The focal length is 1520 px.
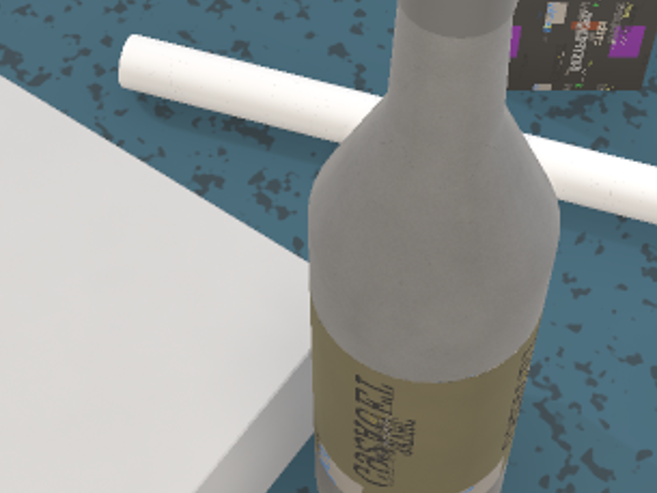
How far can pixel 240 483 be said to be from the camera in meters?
0.57

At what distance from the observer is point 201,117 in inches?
28.01

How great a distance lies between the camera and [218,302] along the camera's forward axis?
0.58 m

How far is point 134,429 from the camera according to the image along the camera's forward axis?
0.55m

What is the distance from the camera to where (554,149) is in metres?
0.67

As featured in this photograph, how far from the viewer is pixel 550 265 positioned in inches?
17.72
